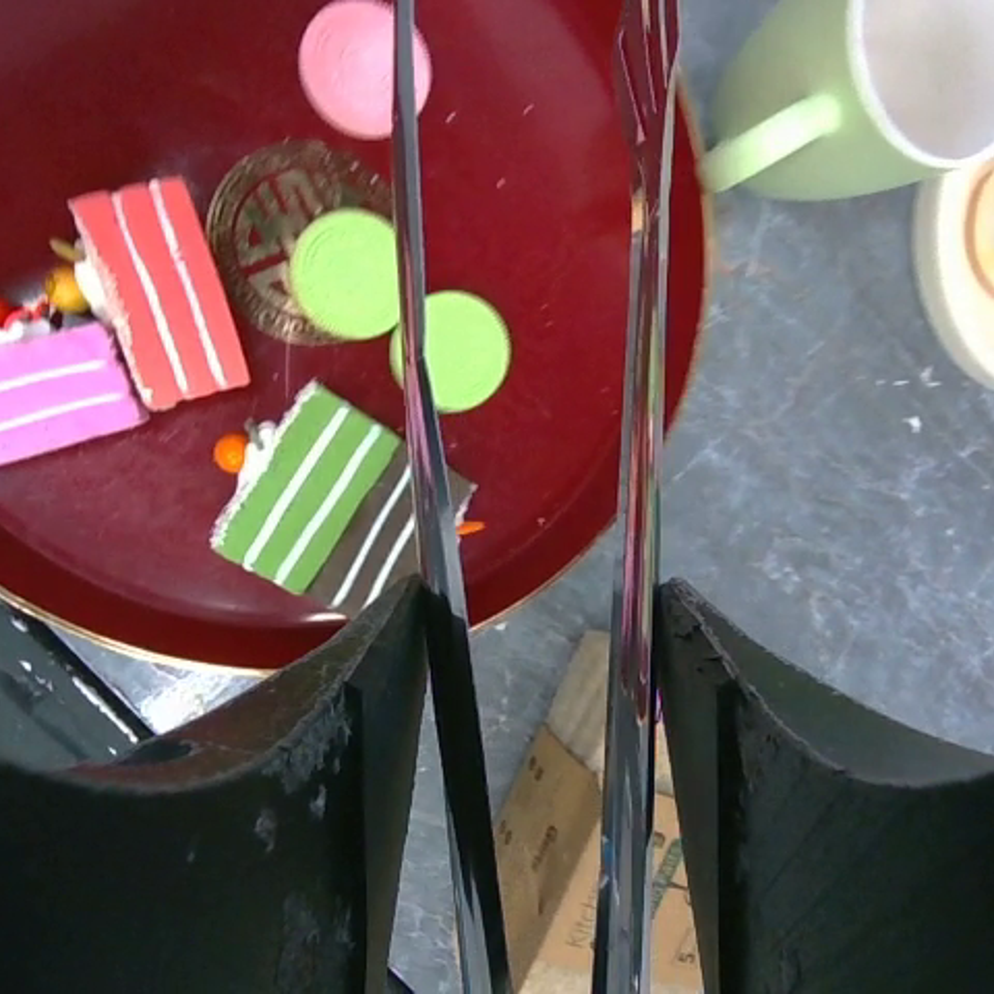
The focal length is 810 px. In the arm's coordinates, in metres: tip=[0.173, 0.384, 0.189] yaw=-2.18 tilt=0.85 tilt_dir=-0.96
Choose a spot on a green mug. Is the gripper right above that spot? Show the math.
Green mug: at (852, 98)
Where the gripper would land: (390, 511)
Offset right in the picture ≈ 0.136 m
Offset up in the picture ≈ 0.132 m
Picture right, in the arm's axes = (cos(yaw), sin(yaw)) = (cos(-2.18), sin(-2.18)) = (-0.572, -0.820)
Picture up, in the arm's axes = (-sin(yaw), cos(yaw)) = (0.820, -0.572)
Move = offset right * picture right + offset up * picture up = 0.136 * (-0.572, -0.820) + 0.132 * (0.820, -0.572) = (0.030, -0.187) m
Target = tip + move = (0.173, 0.384) + (0.030, -0.187) = (0.203, 0.197) m
Length of the move = sqrt(0.030^2 + (-0.187)^2) = 0.189 m
Lined up (within 0.02 m)? 0.189 >= 0.02, so no
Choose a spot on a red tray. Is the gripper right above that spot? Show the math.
Red tray: at (27, 102)
Where the gripper would land: (390, 511)
Offset right in the picture ≈ -0.107 m
Offset up in the picture ≈ 0.133 m
Picture right, in the arm's axes = (cos(yaw), sin(yaw)) = (cos(-2.18), sin(-2.18)) = (-0.572, -0.820)
Picture up, in the arm's axes = (-sin(yaw), cos(yaw)) = (0.820, -0.572)
Move = offset right * picture right + offset up * picture up = -0.107 * (-0.572, -0.820) + 0.133 * (0.820, -0.572) = (0.170, 0.012) m
Target = tip + move = (0.173, 0.384) + (0.170, 0.012) = (0.343, 0.396) m
Length of the move = sqrt(0.170^2 + 0.012^2) = 0.170 m
Lined up (within 0.02 m)? 0.170 >= 0.02, so no
